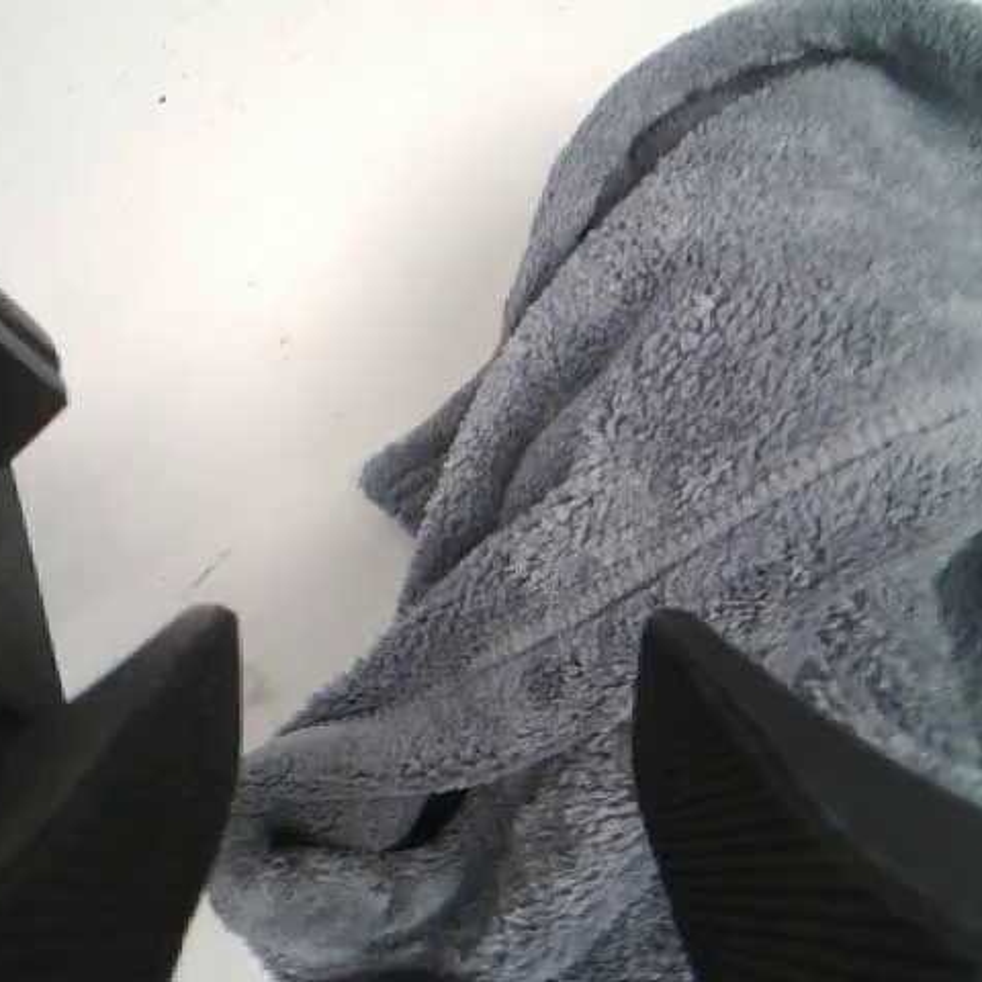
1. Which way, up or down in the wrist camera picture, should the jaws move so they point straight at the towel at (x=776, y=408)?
up
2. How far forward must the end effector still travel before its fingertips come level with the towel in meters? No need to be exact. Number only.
0.07
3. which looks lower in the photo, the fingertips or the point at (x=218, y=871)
the point at (x=218, y=871)
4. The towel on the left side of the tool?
no
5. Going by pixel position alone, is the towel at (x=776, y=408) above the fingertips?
yes
